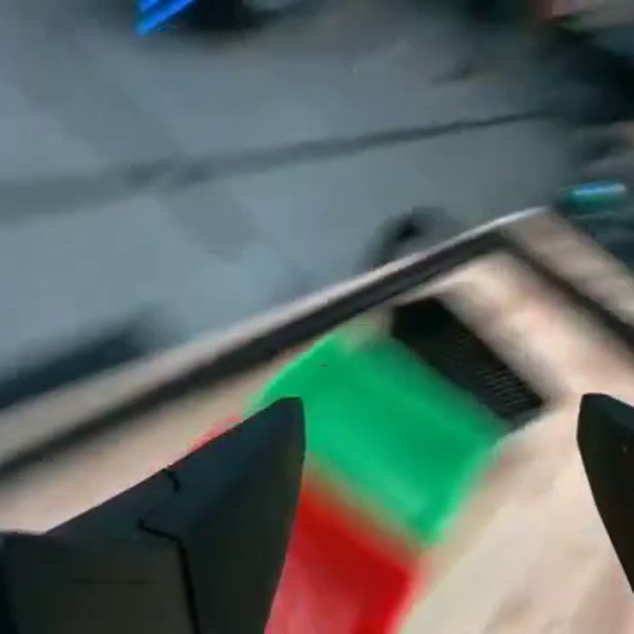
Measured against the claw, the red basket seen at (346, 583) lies left.
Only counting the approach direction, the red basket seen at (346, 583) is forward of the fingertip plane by 17.2 centimeters.
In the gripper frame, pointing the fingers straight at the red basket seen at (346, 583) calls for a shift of 3.7 centimeters to the left and 20.9 centimeters down.
